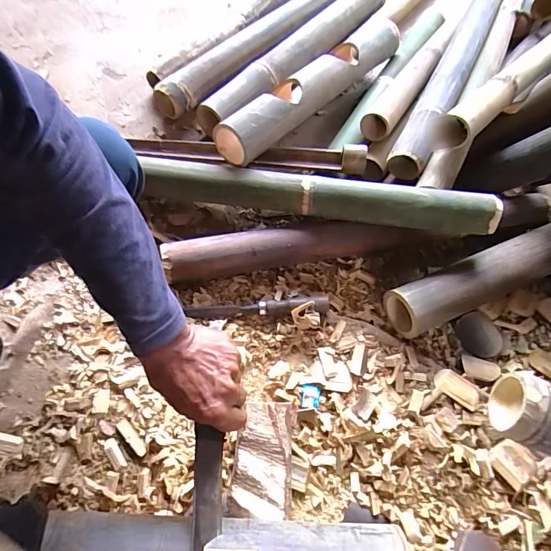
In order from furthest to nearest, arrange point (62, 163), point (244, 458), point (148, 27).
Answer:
point (148, 27) > point (244, 458) > point (62, 163)

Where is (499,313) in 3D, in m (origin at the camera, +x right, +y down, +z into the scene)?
(0.372, 0.063, 0.651)

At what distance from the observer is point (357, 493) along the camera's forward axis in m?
0.51

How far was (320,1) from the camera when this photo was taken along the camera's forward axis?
2.989ft

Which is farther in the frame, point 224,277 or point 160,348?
point 224,277

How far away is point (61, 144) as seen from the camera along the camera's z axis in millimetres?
303

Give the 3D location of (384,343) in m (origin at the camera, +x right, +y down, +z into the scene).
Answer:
(0.166, 0.103, 0.598)

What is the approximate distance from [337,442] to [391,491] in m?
0.09

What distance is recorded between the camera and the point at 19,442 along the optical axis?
506 mm

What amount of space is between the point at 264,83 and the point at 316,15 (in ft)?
0.85

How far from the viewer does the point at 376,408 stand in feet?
1.80

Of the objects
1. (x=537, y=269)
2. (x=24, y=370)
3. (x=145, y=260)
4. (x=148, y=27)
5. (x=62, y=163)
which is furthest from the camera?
(x=148, y=27)

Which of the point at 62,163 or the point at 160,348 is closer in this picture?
the point at 62,163

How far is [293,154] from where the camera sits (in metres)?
0.68

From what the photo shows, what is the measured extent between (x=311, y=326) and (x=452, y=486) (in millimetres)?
277

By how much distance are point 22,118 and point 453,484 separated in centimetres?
62.0

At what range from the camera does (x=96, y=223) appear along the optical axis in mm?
336

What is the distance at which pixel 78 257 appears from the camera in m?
0.35

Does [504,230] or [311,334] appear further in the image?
[504,230]

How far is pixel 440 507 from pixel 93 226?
541 millimetres

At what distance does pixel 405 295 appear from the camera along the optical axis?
56.8cm

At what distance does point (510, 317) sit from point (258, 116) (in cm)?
52.6

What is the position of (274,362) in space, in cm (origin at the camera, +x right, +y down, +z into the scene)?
(-0.1, 12.9, 58.0)
